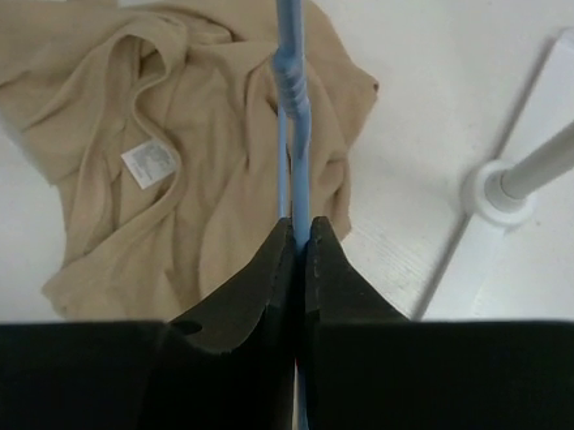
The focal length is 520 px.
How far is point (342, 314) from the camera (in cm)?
7.9
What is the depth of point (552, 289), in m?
0.427
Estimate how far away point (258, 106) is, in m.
0.399
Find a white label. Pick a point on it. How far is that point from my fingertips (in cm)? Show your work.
Where the fingertips would meet: pixel (306, 229), depth ≈ 14.9 cm
White label: pixel (149, 162), depth ≈ 39.4 cm
Ahead = object depth − fingertip depth = 39.4 − 14.9 = 24.5 cm
Right of the fingertips ≈ -12.9 cm
Down from the fingertips ≈ -2.0 cm
Distance = √(ahead² + right² + down²) = √(24.5² + (-12.9)² + (-2.0)²) = 27.8 cm
